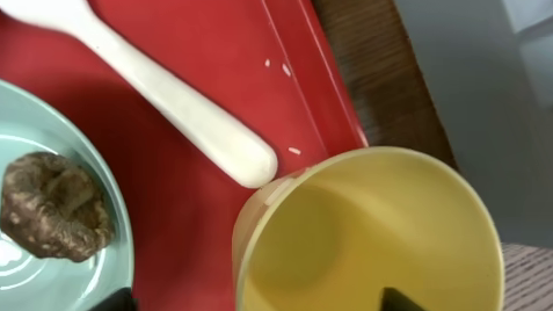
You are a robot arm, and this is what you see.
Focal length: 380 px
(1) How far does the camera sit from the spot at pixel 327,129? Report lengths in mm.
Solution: About 176mm.
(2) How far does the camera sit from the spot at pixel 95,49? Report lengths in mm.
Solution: About 156mm.
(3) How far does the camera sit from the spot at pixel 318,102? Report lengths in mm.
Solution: About 174mm.
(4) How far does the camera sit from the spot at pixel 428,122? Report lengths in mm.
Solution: About 200mm.
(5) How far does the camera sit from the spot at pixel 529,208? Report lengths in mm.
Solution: About 166mm.
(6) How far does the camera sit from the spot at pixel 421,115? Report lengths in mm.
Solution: About 199mm.
